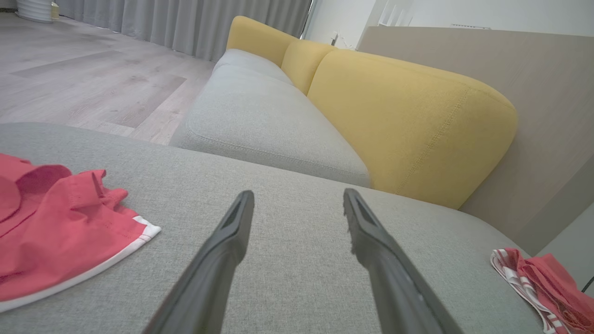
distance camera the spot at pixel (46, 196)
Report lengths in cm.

about 17.6cm

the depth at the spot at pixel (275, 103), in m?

about 0.821m

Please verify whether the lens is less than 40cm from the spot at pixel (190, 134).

no

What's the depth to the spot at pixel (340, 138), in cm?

about 83.6cm

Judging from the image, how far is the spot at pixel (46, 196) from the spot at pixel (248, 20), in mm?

about 2802mm

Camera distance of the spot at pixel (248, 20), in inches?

about 93.9in

